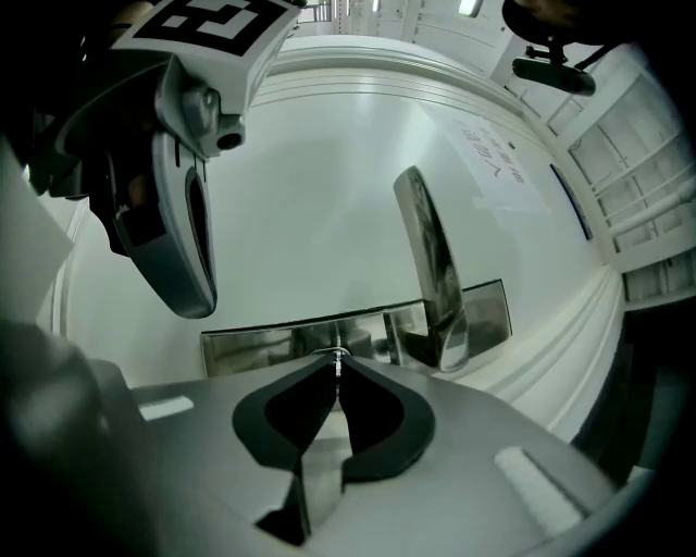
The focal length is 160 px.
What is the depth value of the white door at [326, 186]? About 17.7 cm
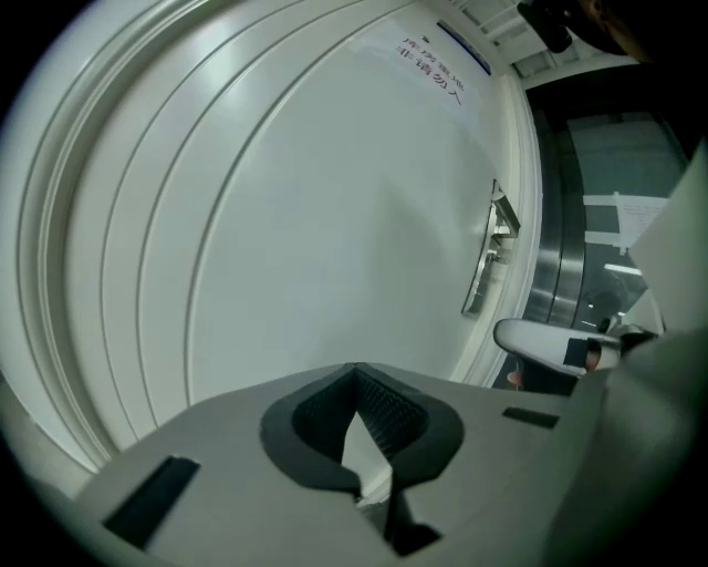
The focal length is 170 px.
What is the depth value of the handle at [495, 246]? About 30.7 cm
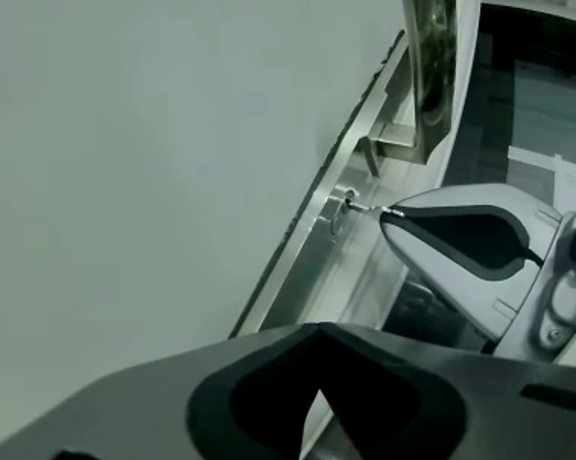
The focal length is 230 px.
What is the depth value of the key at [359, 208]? About 19.7 cm
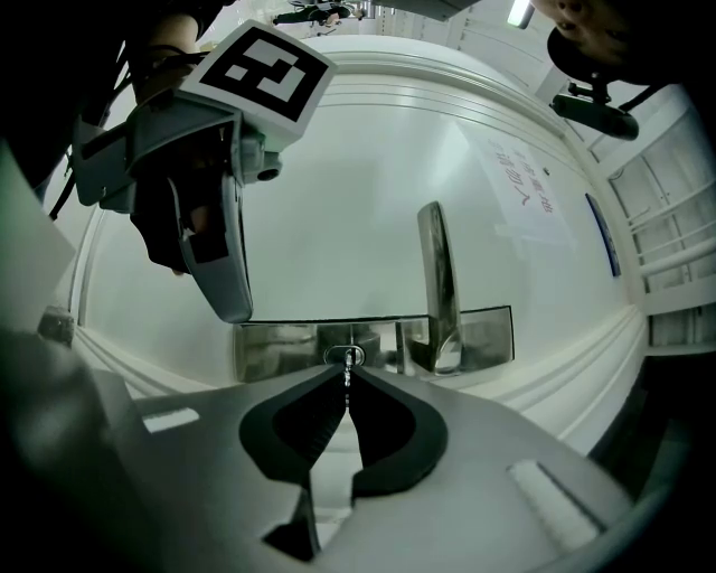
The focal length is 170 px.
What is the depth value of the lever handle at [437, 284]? About 10.9 cm
